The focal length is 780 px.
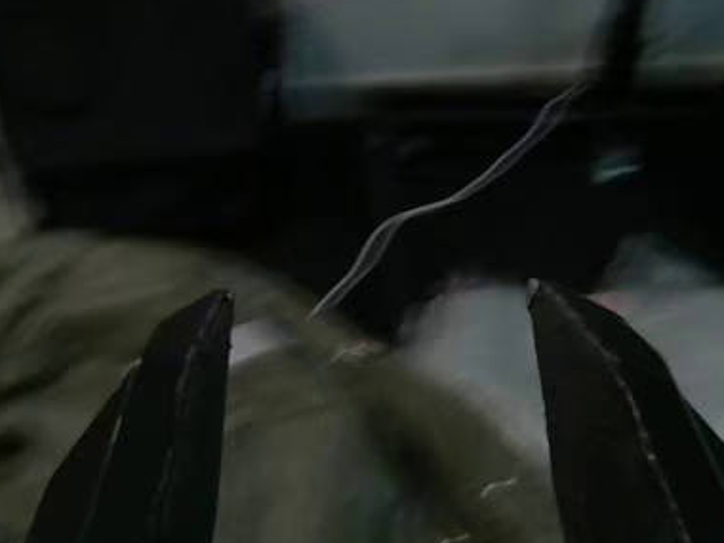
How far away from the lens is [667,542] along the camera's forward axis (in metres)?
0.074

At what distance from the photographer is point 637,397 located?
0.084m

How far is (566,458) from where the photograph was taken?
0.098 meters

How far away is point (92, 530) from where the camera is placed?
7.0 cm

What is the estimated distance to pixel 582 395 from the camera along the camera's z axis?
95 millimetres

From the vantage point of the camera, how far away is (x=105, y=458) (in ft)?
0.255

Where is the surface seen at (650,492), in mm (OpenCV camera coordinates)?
(27, 21, 77)

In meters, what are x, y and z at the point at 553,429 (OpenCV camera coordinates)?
(0.025, 0.020, 0.105)

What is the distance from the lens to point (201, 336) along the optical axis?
0.314ft

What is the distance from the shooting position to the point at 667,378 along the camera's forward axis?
0.088m

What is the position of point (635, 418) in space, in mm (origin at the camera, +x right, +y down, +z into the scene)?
(28, 15, 82)

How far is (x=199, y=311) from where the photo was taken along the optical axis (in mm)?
108
